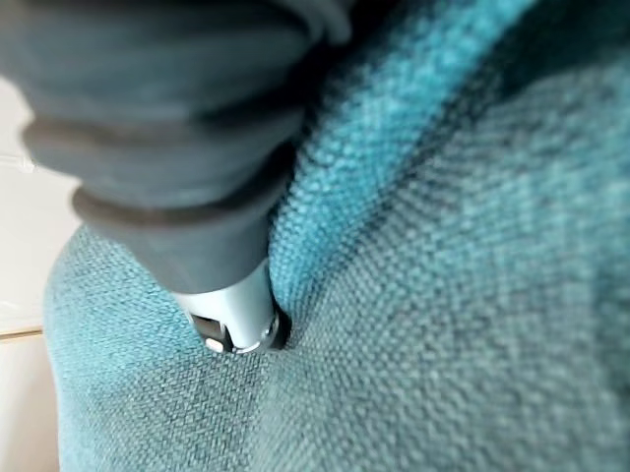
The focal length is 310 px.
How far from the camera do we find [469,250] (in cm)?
6.0

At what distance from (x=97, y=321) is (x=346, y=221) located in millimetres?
94

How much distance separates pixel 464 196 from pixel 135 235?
0.065 m

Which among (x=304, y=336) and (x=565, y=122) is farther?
(x=304, y=336)

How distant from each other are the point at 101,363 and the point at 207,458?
0.174ft

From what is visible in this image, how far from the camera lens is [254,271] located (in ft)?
0.264

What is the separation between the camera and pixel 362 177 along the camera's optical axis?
0.225ft

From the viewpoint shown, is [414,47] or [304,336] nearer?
[414,47]

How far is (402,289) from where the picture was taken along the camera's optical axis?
6.9 cm

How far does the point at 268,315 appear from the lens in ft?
0.295

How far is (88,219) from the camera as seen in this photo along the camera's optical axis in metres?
0.061

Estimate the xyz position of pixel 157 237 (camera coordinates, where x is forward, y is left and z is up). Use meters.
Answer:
(0.061, 0.028, 0.003)

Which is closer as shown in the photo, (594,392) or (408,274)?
(594,392)

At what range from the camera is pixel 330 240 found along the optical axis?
0.078 m

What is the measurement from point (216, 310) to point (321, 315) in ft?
0.093

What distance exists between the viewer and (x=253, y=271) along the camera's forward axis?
8.0 centimetres

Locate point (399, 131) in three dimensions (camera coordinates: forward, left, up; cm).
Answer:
(6.3, -2.0, 2.5)
